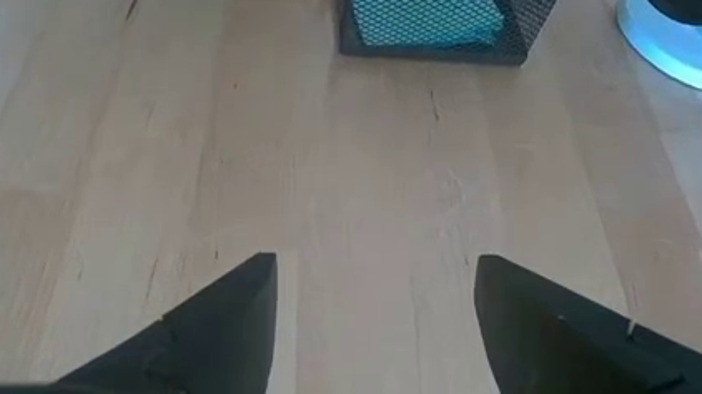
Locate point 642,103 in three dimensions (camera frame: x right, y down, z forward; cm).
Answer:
(16.0, -5.1, 30.4)

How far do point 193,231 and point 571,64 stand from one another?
231 millimetres

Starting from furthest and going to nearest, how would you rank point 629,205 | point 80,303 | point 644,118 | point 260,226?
point 644,118, point 629,205, point 260,226, point 80,303

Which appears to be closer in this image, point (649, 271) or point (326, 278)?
point (326, 278)

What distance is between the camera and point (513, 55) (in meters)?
0.300

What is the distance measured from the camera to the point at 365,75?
28.7 centimetres

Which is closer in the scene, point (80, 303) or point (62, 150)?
point (80, 303)

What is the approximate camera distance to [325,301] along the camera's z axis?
21.6 centimetres

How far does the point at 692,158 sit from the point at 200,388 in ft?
0.987

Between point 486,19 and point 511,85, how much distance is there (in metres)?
0.039

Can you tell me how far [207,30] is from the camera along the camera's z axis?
29.0 centimetres

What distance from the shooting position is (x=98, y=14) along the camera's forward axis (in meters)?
0.286

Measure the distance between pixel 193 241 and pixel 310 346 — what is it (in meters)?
0.065

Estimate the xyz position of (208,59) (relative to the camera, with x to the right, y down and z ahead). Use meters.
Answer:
(-0.074, -0.072, 0.279)

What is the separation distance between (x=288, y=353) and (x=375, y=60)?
166mm

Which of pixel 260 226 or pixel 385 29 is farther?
pixel 385 29

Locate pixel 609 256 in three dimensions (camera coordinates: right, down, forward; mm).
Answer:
(116, 27, 247)

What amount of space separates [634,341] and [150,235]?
0.192m

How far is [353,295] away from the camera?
22.0cm

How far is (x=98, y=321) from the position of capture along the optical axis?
0.198 meters

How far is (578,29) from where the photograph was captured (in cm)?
33.2

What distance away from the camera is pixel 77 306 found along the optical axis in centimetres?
20.0

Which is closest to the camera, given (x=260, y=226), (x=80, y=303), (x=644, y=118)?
(x=80, y=303)
